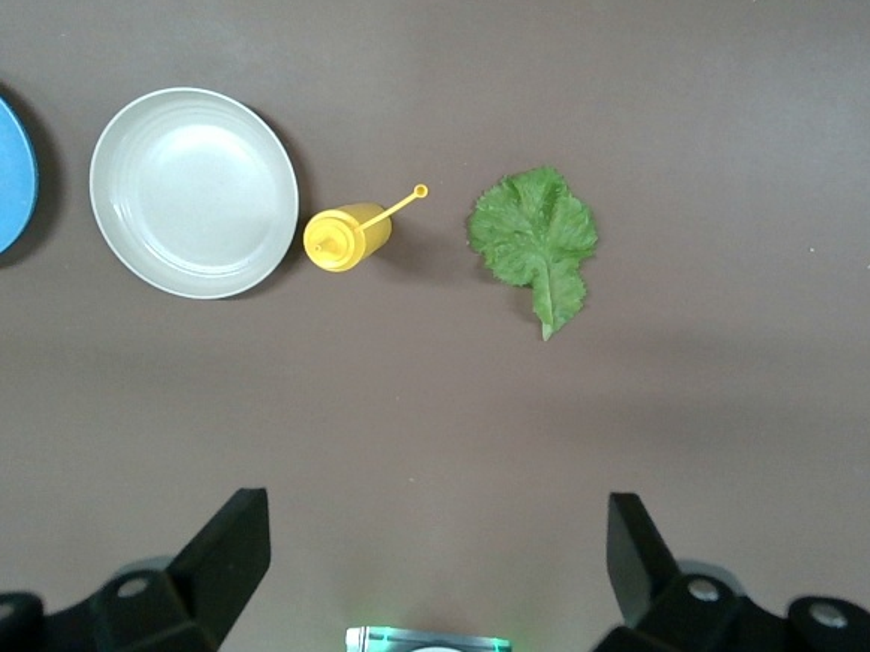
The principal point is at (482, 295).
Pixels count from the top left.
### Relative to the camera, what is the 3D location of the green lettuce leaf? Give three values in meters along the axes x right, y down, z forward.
0.050, -0.062, 0.569

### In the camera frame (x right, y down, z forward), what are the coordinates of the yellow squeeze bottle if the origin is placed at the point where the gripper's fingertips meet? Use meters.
-0.091, -0.105, 0.265

